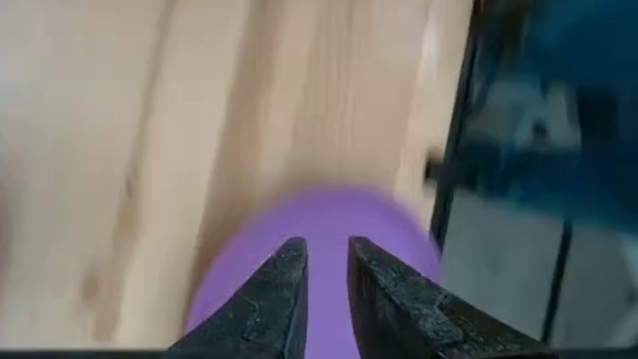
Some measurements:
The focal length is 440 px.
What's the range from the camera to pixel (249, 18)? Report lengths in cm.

26.7 cm

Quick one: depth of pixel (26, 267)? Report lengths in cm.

21.4 cm

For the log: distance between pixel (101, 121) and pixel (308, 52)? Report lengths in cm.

13.6 cm

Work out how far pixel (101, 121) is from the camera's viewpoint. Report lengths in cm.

22.8 cm

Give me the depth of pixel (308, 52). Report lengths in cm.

28.9 cm

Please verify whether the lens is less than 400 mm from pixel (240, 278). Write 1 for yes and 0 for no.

1

